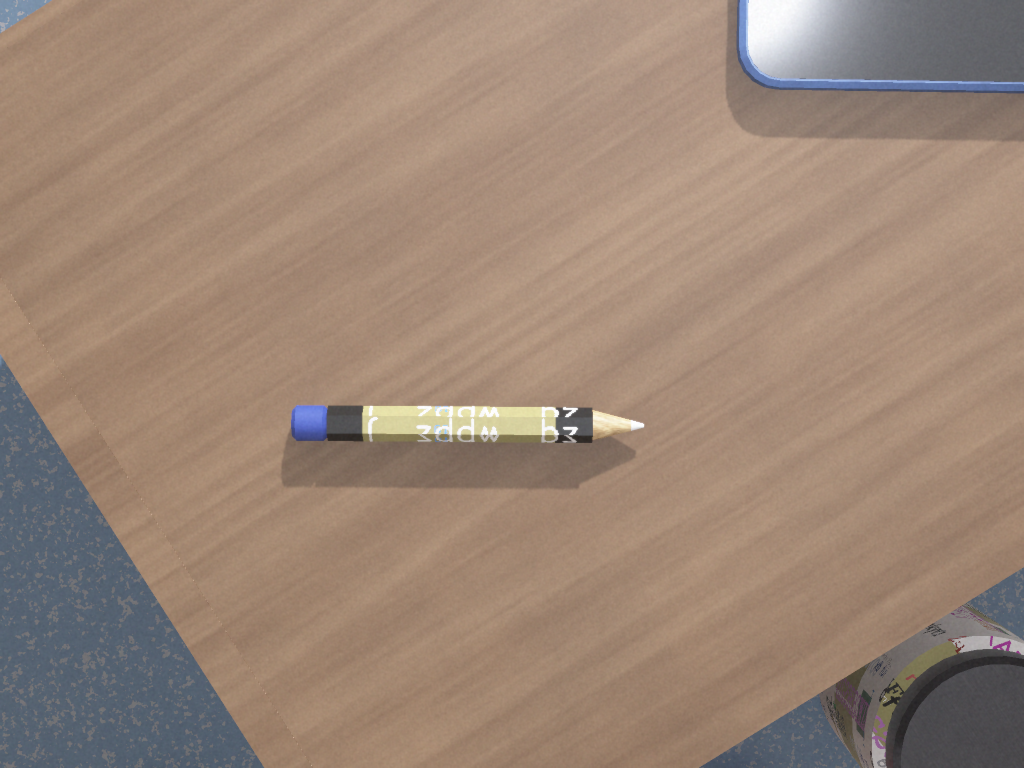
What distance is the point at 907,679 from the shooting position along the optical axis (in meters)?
0.555

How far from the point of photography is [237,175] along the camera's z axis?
0.459 metres

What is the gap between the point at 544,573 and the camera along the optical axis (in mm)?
464

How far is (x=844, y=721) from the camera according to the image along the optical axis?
1.985 feet

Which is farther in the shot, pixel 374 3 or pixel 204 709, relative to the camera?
pixel 204 709

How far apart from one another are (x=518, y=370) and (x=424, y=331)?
0.026 meters

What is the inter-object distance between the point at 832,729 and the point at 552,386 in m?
0.260

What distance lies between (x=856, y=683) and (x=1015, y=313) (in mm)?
176

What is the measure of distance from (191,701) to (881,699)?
252 millimetres

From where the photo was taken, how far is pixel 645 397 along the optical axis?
0.462m

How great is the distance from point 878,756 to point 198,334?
0.247m

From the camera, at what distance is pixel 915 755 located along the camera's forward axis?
0.538m

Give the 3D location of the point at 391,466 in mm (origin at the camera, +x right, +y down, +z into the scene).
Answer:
(-30, 21, 463)

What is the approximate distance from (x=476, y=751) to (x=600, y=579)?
54 mm

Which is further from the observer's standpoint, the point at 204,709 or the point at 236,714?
the point at 204,709

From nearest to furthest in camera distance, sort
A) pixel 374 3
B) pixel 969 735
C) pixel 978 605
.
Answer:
pixel 374 3
pixel 969 735
pixel 978 605

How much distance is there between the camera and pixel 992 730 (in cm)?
53.8

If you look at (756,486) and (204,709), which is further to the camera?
(204,709)

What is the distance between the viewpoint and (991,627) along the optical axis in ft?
1.889

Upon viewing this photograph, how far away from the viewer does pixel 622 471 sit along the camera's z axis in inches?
18.21

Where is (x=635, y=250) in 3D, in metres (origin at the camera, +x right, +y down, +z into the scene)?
(0.031, -0.033, 0.460)

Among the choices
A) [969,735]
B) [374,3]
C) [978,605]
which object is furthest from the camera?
[978,605]

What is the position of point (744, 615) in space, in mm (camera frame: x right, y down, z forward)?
(59, 59, 464)
